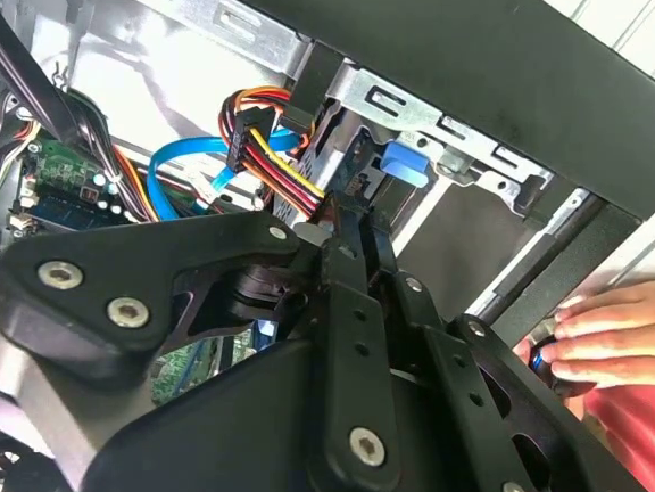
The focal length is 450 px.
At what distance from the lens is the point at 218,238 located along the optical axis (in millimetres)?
100

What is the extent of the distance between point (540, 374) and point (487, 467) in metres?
0.399

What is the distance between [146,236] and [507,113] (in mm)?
108

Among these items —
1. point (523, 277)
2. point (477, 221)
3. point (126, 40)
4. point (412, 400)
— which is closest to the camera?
point (412, 400)

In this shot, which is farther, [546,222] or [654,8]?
[654,8]

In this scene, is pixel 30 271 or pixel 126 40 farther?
pixel 126 40

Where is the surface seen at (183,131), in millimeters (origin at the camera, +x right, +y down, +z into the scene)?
(-99, -79, 309)

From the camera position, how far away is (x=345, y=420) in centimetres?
6.7

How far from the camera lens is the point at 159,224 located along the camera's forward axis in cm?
9.4

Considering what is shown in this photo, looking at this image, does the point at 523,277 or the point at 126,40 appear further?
the point at 126,40

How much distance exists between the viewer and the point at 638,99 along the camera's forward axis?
5.33 inches

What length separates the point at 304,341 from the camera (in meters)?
0.090

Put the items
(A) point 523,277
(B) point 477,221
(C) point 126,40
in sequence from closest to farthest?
(A) point 523,277
(B) point 477,221
(C) point 126,40

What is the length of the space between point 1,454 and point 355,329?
389 millimetres

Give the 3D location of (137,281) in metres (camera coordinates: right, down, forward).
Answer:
(-0.033, 0.006, 0.078)

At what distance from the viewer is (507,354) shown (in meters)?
0.116

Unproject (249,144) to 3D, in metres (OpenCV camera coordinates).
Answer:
(-0.028, -0.036, 0.160)

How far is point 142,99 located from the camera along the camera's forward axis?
0.966 feet

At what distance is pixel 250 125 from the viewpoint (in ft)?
0.519

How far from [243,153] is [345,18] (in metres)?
0.062

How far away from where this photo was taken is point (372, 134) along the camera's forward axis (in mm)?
158

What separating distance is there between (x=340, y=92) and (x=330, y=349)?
0.271 feet

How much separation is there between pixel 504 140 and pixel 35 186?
301 millimetres
